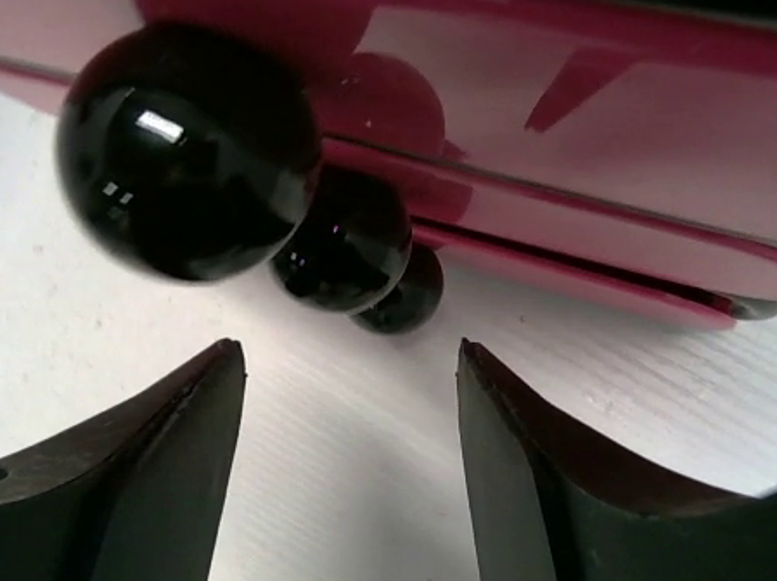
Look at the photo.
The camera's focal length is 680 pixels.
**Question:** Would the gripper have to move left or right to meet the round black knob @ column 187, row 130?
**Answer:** Left

